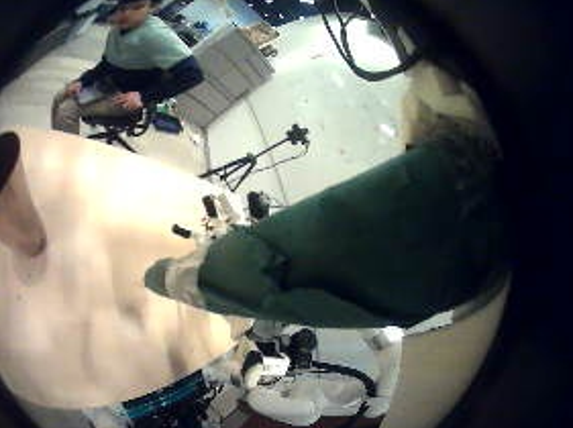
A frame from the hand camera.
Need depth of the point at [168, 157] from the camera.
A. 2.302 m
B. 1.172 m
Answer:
B
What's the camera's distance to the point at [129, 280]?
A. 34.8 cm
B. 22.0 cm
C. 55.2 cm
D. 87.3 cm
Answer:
B
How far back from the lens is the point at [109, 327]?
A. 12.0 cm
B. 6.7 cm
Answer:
A
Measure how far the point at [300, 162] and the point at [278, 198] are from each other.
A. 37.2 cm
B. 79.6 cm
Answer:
A
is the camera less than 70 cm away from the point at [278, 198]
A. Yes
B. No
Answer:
B
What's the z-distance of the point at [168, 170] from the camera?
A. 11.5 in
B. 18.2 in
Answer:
B
